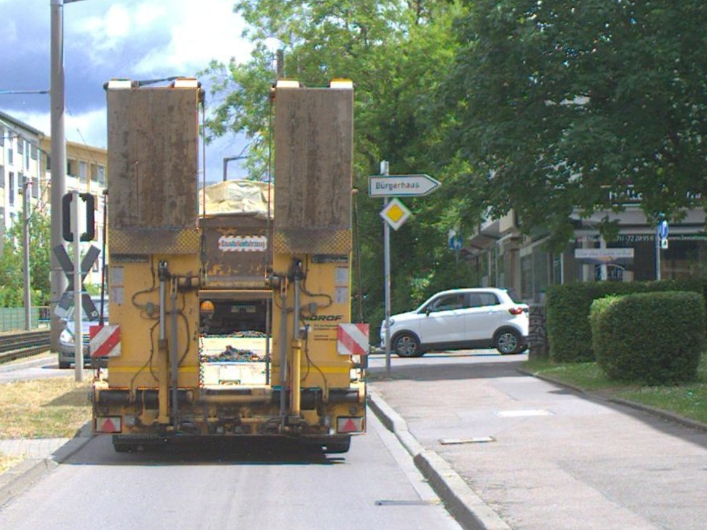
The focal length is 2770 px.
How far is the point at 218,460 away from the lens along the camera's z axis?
1036 inches

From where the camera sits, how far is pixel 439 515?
64.3 ft

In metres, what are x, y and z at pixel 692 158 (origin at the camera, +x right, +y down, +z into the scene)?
(6.38, -1.98, 52.45)

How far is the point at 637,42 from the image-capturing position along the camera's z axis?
5146 centimetres

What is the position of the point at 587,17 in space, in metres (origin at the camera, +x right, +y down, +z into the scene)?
(4.19, -4.40, 49.94)

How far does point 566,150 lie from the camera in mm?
55930

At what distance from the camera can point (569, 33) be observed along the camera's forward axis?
160ft

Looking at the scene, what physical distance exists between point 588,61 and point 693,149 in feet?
8.53

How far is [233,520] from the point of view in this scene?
18970mm

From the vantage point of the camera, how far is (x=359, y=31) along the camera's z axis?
74.7m

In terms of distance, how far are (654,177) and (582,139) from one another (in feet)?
23.5

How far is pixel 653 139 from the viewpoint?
49.5m

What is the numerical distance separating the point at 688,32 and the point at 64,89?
2964 centimetres

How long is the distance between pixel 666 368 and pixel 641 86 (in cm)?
1081

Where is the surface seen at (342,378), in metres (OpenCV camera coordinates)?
(-0.10, 1.02, 24.91)

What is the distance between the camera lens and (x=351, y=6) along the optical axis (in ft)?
239

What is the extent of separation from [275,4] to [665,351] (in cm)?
3884
